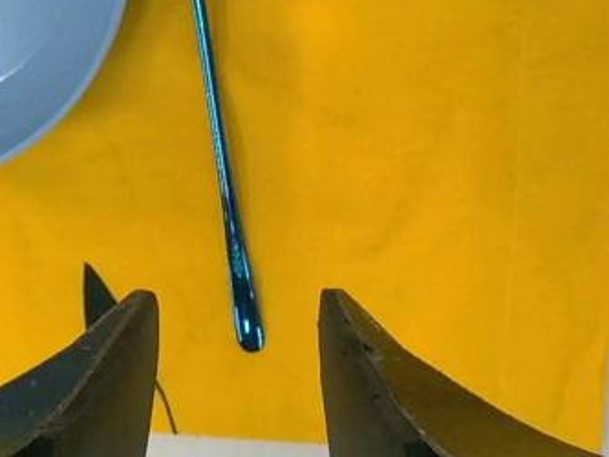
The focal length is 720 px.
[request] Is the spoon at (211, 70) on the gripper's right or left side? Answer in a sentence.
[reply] The spoon at (211, 70) is positioned to the gripper's left.
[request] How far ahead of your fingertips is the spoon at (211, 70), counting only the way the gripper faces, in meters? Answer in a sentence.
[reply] Measured along the approach axis, the fingertips are short of the spoon at (211, 70) by 0.137 m.
